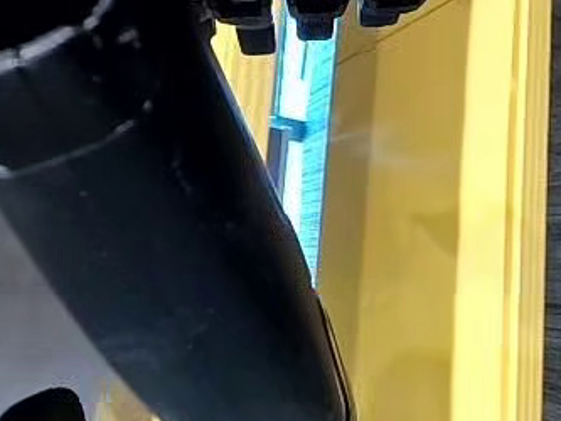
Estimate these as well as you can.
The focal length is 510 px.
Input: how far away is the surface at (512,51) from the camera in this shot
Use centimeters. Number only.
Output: 59.6
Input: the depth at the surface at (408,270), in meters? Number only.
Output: 0.709
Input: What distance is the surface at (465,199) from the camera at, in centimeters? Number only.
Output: 63.3
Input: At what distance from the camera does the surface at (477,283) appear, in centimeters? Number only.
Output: 60.4
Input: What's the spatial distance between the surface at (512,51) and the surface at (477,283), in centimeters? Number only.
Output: 27.7
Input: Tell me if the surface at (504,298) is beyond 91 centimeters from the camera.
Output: nope
